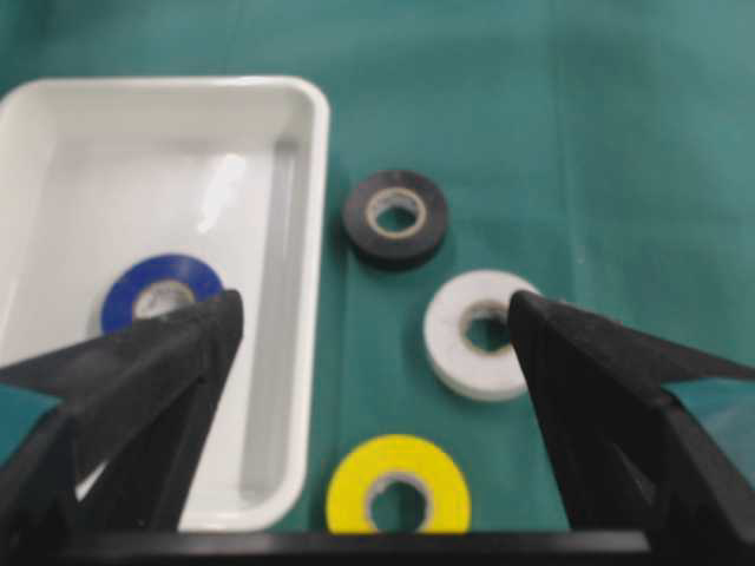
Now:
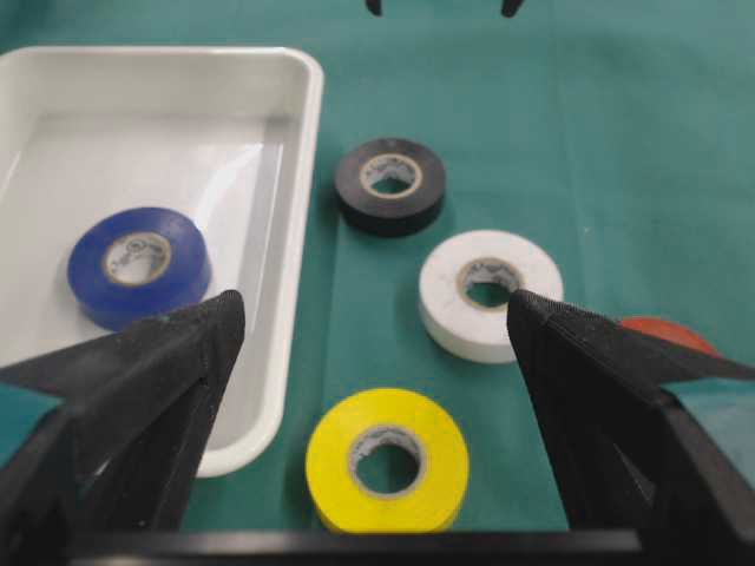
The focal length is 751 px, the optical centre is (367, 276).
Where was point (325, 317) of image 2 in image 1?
[338, 359]
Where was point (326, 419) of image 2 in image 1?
[342, 466]
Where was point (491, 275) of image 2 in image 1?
[490, 314]
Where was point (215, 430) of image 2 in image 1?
[244, 474]
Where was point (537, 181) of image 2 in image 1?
[535, 210]
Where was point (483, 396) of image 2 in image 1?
[483, 436]
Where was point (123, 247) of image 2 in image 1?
[150, 293]
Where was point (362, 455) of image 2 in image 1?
[376, 502]
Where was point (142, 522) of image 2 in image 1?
on the gripper
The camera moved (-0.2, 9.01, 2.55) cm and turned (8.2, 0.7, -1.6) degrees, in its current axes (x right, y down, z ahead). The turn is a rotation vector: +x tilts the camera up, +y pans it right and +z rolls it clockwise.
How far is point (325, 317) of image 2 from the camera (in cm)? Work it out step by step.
Same point in image 1: (338, 359)
Lens distortion: small
With the camera's turn undone = (338, 359) rotated by (-8.2, -0.7, 1.6) degrees = (324, 469)
Parallax in y = 469 - 317 = 152 px
Pixels from centre = 469 - 276 = 193 px
Depth = (focal length · move down - pixels from centre · move ahead) / parallax = (751 · 9.01 - 193 · 2.55) / 152 = (6766.51 - 492.15) / 152 = 6274.36 / 152 = 41.3 cm
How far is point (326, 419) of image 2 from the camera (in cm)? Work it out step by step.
Same point in image 1: (342, 466)
Lens distortion: small
With the camera's turn undone = (342, 466) rotated by (-8.2, -0.7, 1.6) degrees = (324, 585)
Parallax in y = 585 - 419 = 166 px
Pixels from centre = 585 - 276 = 309 px
Depth = (focal length · move down - pixels from centre · move ahead) / parallax = (751 · 9.01 - 309 · 2.55) / 166 = (6766.51 - 787.95) / 166 = 5978.56 / 166 = 36.0 cm
